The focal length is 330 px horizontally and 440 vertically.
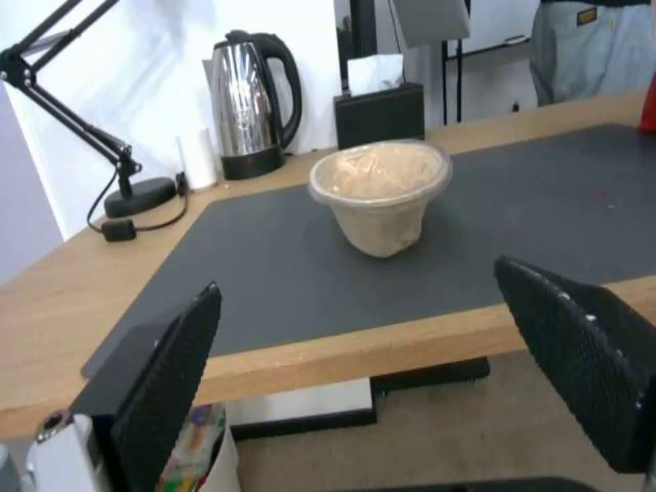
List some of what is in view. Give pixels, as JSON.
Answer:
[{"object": "paper bowl", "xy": [380, 195]}]

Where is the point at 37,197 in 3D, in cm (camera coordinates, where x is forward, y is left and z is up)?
(89.2, 78.8, 10.4)

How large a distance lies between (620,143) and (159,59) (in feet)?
3.08

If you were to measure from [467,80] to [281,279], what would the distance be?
2.74 metres

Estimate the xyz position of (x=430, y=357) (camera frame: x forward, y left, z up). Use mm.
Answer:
(242, -75, -60)

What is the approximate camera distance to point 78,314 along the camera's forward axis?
0.36m

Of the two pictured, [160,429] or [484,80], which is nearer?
[160,429]

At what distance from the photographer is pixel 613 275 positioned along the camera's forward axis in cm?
26.3

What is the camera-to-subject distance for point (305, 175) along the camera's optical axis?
0.68 metres

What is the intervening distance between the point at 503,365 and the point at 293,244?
1173 millimetres

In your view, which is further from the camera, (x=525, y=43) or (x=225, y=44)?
(x=525, y=43)

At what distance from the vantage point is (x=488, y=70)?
2550 mm

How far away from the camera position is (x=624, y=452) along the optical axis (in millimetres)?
72

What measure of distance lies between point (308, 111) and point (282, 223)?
428mm

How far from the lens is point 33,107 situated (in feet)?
2.76

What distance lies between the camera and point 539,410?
1.10m

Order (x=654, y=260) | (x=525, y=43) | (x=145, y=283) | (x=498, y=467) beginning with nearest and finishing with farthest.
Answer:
1. (x=654, y=260)
2. (x=145, y=283)
3. (x=498, y=467)
4. (x=525, y=43)

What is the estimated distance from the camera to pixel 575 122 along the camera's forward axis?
0.66 m
